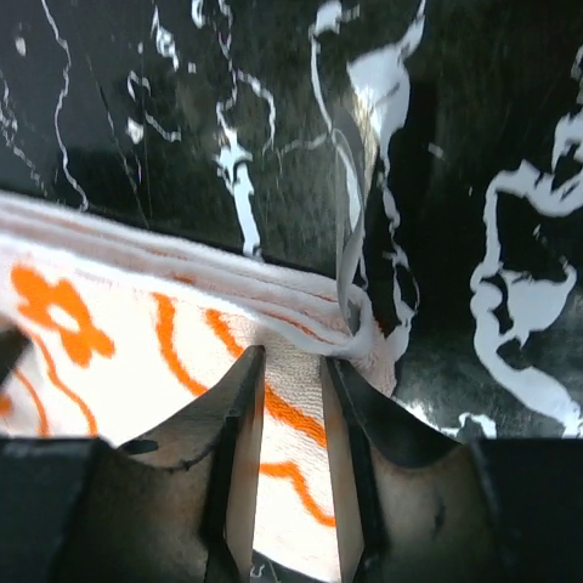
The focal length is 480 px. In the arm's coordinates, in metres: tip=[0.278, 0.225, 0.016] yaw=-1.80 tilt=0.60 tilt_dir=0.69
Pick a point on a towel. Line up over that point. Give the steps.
Towel: pixel (136, 318)
Going straight down, the gripper lands at: (293, 358)
Offset right in the picture ≈ -0.061 m
Offset up in the picture ≈ 0.000 m
Picture right, in the arm's axes = (cos(yaw), sin(yaw)) = (cos(-1.80), sin(-1.80)) = (-0.227, -0.974)
Picture up, in the arm's axes = (-sin(yaw), cos(yaw)) = (0.974, -0.227)
Move = offset right · picture right + offset up · picture up = -0.061 · (-0.227, -0.974) + 0.000 · (0.974, -0.227) = (0.014, 0.059) m
Target = tip + move = (0.278, 0.225) + (0.014, 0.059) = (0.292, 0.284) m
Length of the move = √(0.014² + 0.059²) = 0.061 m
Lined up already (within 0.02 m)? 0.061 ≥ 0.02, so no
